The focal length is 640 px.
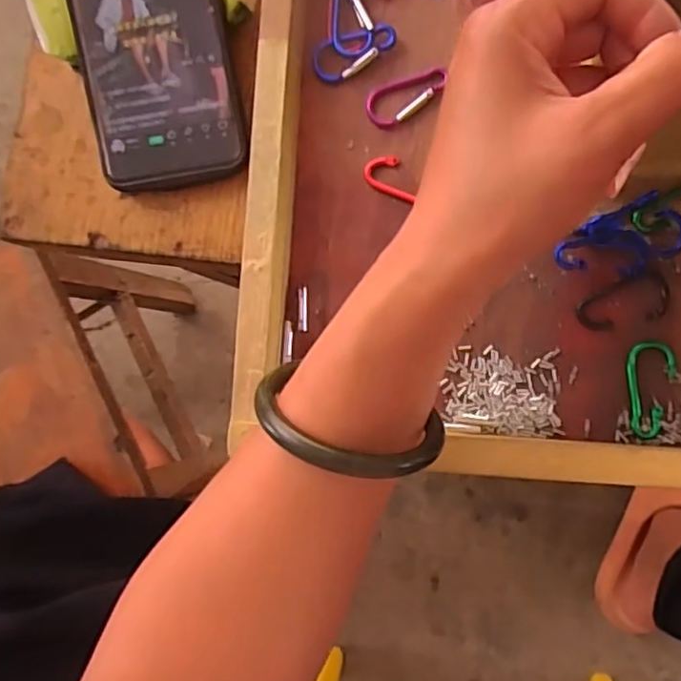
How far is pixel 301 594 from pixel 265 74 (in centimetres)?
23.2

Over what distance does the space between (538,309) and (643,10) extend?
0.14 metres

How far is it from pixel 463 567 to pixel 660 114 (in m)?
0.71

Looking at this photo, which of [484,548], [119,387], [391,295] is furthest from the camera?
[119,387]

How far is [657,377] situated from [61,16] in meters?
0.35

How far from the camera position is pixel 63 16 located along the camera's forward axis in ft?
1.14

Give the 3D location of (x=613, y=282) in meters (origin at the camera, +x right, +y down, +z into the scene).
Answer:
(0.130, -0.027, 0.293)

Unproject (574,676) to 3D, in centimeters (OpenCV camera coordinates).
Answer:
(28.3, 40.4, 76.3)

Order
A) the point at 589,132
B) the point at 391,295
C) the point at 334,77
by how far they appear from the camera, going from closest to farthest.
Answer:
the point at 589,132, the point at 391,295, the point at 334,77

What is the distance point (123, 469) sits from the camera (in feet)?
1.85

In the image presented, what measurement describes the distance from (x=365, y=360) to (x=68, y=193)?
24.4 cm

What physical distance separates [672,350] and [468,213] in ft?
0.51

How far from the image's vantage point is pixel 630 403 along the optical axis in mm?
288

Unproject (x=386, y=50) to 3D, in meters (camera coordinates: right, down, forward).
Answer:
(0.024, -0.149, 0.323)

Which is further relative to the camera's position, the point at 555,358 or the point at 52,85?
the point at 52,85

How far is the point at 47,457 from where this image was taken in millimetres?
587

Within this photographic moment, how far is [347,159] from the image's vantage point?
32.5 centimetres

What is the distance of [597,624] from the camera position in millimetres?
768

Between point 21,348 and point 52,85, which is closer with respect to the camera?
point 52,85

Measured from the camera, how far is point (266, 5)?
0.31 meters

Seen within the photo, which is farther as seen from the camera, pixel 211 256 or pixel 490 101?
pixel 211 256

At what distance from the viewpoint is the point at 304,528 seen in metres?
0.24

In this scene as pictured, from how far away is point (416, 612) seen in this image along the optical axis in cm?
80.1
